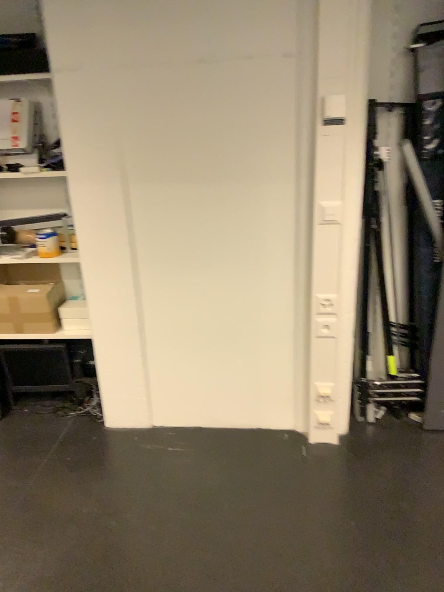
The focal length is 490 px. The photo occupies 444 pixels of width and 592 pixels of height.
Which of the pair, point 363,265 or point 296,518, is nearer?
point 296,518

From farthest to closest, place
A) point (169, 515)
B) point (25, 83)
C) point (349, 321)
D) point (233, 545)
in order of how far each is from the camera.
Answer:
point (25, 83), point (349, 321), point (169, 515), point (233, 545)

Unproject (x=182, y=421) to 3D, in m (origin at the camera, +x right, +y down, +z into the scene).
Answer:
(-0.19, 0.66, 2.46)

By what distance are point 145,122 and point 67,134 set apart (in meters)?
0.33

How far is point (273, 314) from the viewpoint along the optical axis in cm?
221

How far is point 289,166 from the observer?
6.43 ft

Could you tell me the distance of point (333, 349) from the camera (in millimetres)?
2186

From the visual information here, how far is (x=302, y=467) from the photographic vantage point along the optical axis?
85.1 inches

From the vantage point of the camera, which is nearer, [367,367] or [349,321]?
[349,321]

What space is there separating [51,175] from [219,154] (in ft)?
2.67

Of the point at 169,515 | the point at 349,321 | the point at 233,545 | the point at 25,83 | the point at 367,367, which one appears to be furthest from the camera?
the point at 367,367

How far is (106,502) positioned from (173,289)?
3.06 ft

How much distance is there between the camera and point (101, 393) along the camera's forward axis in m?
2.43

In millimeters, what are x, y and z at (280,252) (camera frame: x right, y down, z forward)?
(251, -160, 2096)

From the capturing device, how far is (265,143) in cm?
195

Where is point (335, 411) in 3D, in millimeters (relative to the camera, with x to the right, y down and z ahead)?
(538, 575, 2309)

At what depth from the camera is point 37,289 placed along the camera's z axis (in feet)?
8.14

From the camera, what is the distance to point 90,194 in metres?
2.08

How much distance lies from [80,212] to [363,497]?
5.46 feet

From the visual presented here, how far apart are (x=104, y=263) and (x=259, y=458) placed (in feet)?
3.68

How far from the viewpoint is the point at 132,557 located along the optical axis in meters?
1.75

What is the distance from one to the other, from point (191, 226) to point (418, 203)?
1.01 m

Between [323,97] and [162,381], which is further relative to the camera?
[162,381]
